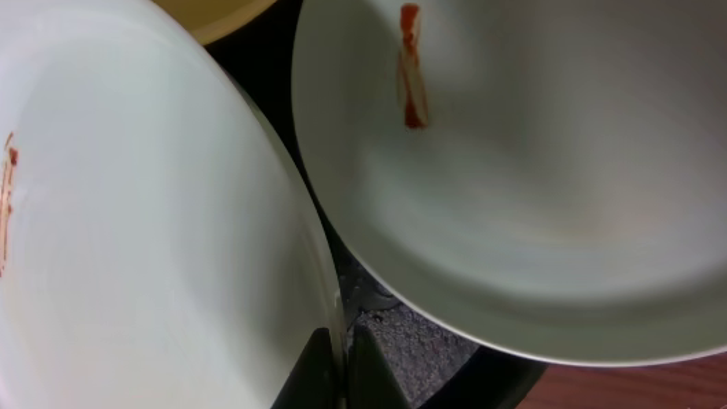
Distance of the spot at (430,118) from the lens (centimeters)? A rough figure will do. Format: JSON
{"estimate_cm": 17}
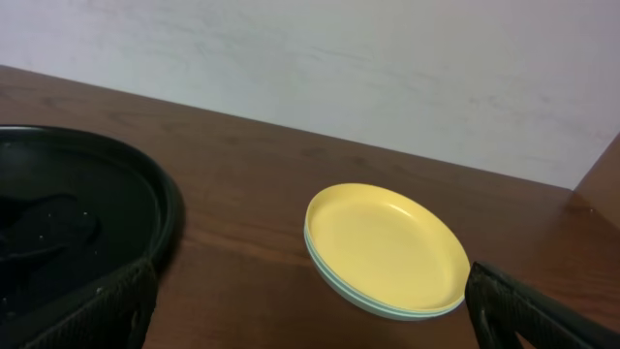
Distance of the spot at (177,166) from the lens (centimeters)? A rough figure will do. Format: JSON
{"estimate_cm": 43}
